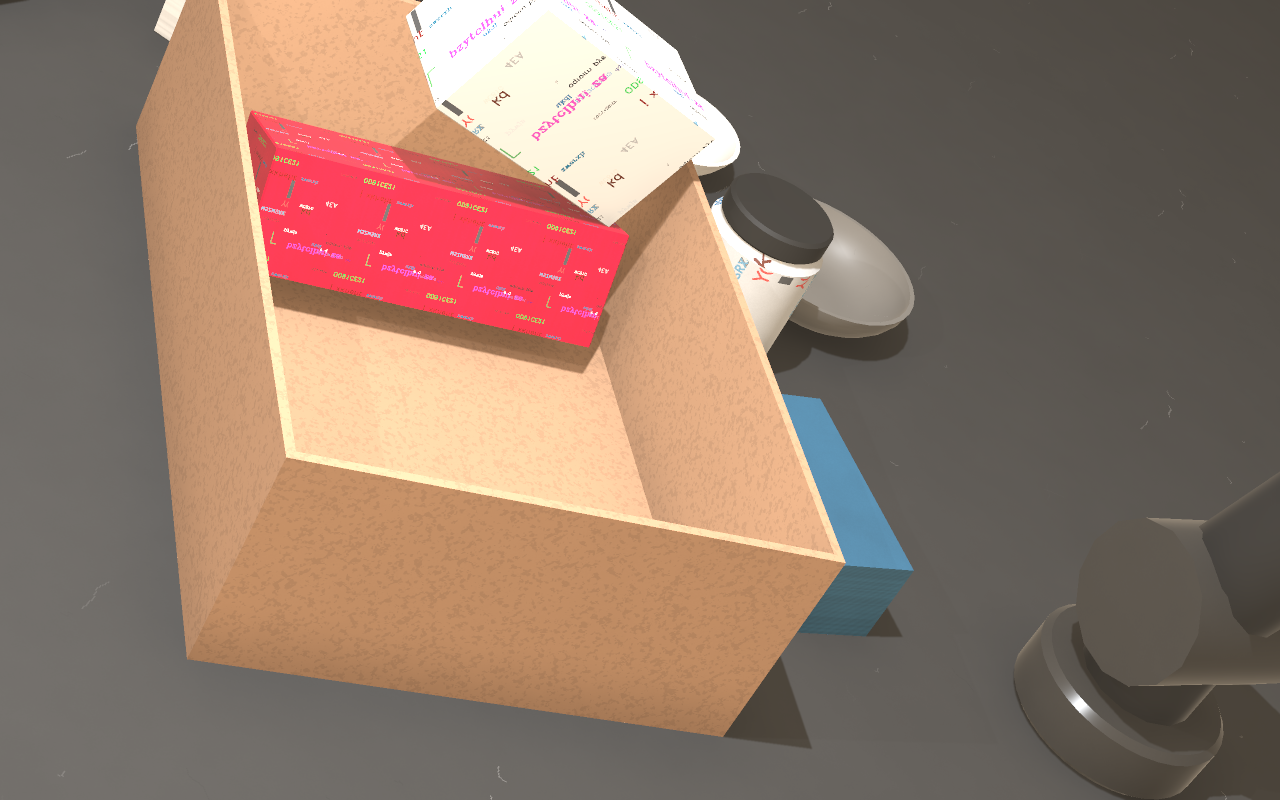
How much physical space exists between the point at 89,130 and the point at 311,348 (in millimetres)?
180

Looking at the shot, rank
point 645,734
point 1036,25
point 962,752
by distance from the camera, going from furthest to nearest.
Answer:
point 1036,25 > point 962,752 > point 645,734

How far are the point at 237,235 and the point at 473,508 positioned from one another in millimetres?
179

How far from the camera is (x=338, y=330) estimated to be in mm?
1172

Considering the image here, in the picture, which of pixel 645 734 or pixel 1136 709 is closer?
pixel 645 734

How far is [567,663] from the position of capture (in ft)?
3.335

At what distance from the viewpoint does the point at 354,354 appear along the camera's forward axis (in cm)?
116.3

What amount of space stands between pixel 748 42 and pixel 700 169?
251 millimetres

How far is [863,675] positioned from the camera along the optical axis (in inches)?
45.63

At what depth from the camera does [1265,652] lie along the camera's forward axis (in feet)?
3.761

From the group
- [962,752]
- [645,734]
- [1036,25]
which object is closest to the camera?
[645,734]

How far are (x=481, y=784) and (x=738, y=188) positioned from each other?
0.412 metres

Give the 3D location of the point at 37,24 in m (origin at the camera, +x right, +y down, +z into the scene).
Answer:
(-0.330, -0.206, 1.262)

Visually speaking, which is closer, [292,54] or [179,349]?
[179,349]

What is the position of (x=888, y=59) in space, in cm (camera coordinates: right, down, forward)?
(18.7, -25.7, 173.4)

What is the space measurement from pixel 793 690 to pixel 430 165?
330 mm

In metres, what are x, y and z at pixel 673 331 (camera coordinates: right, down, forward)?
(0.017, -0.035, 1.192)

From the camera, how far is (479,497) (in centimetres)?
93.4

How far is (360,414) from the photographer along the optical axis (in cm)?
113.0

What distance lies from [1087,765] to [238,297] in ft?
1.622

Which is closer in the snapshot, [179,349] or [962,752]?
[179,349]

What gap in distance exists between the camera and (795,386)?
1333 millimetres

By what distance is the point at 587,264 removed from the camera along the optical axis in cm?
120.2
